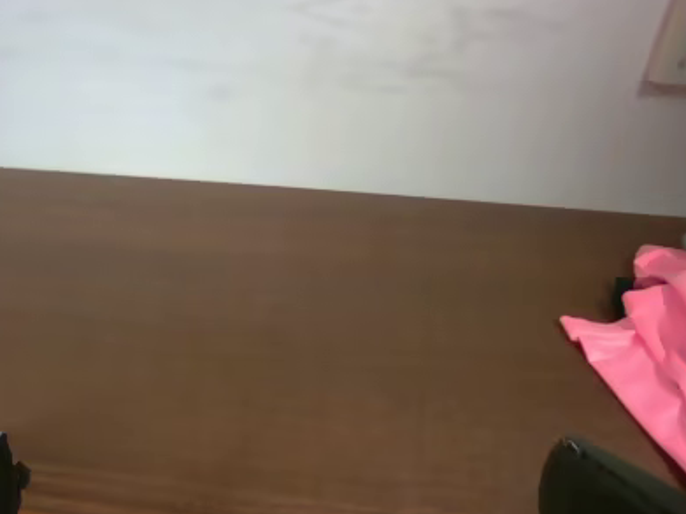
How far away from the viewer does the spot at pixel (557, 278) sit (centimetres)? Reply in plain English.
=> That's 51.8 cm.
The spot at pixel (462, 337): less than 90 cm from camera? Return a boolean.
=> true
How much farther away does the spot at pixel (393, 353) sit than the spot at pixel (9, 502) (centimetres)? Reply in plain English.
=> Around 31.0 cm, I think.
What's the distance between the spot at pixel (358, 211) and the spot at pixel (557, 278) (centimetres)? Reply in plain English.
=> I'd say 19.6 cm.
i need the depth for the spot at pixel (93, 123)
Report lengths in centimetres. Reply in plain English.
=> The depth is 57.3 cm.
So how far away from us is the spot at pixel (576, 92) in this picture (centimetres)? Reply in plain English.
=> Close to 59.4 cm.
